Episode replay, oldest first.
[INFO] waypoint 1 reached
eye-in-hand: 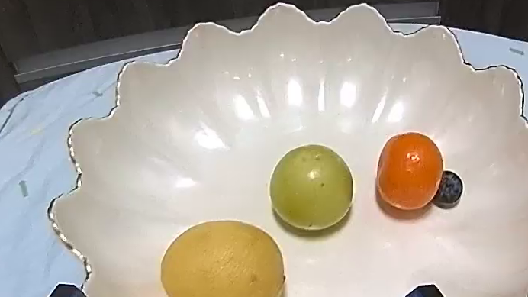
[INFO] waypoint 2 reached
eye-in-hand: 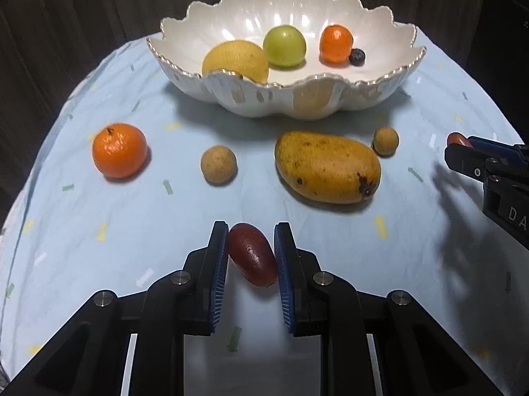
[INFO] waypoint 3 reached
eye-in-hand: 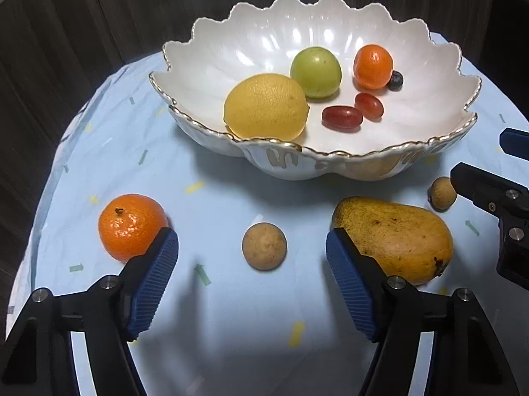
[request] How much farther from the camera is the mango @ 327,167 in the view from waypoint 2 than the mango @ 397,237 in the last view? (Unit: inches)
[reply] 1.4
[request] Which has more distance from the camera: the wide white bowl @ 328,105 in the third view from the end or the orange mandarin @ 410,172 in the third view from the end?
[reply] wide white bowl
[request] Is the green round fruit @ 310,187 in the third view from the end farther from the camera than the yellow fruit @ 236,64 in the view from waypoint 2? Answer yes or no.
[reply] Yes
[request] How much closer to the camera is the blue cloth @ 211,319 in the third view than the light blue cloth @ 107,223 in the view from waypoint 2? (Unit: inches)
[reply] 1.5
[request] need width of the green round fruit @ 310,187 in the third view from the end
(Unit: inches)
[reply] 1.9
